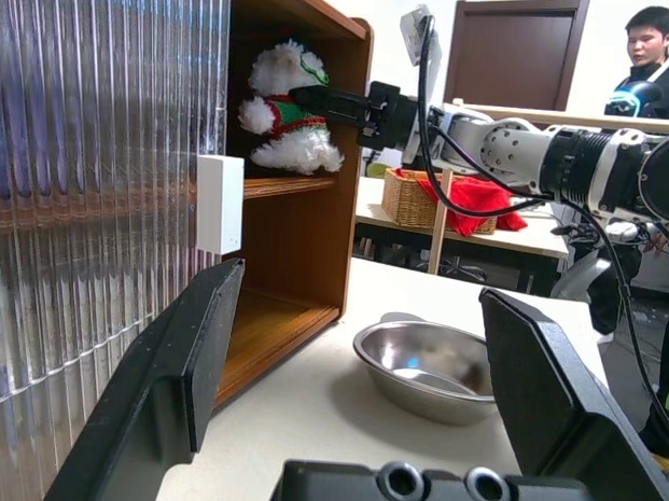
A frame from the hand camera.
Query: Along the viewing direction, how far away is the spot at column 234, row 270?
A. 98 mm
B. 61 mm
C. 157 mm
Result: A. 98 mm
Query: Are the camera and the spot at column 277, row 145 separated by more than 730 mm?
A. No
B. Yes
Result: A. No
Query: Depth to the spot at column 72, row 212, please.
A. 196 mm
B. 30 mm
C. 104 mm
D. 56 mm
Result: A. 196 mm
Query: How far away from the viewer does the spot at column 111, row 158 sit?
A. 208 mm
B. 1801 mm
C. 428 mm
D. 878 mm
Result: A. 208 mm
